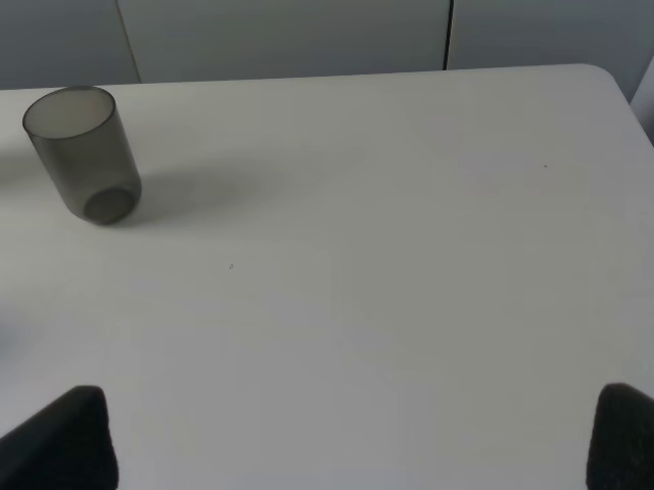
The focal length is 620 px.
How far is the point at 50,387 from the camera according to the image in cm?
34.7
